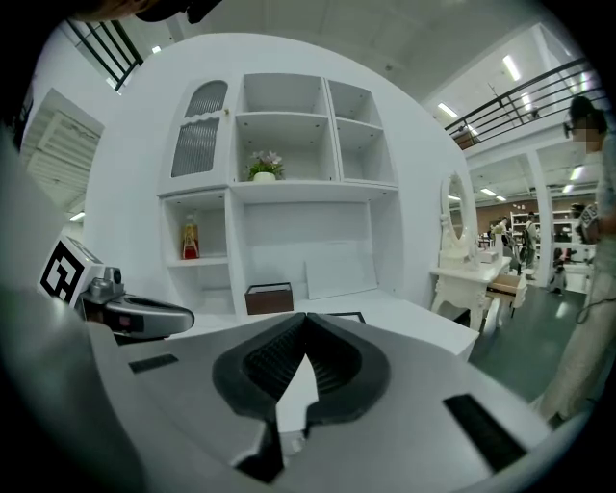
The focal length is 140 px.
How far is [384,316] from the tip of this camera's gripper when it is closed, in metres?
0.529

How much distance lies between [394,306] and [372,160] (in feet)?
2.408

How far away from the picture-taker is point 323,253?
0.772 meters

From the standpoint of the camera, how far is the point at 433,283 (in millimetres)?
958

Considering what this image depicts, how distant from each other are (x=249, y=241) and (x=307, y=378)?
2.040 feet

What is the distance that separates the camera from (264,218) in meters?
0.715

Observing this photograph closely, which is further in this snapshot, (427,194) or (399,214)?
(427,194)

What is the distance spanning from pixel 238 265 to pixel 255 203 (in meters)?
0.341

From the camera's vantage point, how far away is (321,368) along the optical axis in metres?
0.077

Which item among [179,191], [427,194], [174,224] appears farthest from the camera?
[427,194]

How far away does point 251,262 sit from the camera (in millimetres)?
706

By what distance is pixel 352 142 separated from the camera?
2.259 feet

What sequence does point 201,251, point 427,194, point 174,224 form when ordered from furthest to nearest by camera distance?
point 427,194, point 201,251, point 174,224

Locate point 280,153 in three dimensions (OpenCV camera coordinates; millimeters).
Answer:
(-154, -491, 709)

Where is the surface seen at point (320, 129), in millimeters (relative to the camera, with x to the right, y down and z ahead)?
(57, -541, 583)

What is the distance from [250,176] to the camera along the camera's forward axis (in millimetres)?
607

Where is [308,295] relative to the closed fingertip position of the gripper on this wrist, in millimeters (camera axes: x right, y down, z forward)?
(4, 204, 605)

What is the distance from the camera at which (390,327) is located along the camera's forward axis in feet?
1.346

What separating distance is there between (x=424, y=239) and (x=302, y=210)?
3.031ft

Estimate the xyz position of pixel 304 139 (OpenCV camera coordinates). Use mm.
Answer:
(-23, -541, 656)

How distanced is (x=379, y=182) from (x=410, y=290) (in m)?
0.810

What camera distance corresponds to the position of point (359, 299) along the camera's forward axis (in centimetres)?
65.7

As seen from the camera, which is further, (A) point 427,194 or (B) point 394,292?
(A) point 427,194

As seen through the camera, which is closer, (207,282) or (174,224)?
(174,224)

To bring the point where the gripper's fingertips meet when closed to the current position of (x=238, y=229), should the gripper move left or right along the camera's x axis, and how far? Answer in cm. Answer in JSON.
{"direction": "left", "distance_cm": 27.7}

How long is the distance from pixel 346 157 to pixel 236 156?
613 millimetres

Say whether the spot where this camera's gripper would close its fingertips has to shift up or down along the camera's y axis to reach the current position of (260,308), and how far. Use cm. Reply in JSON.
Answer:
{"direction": "down", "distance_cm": 22.0}
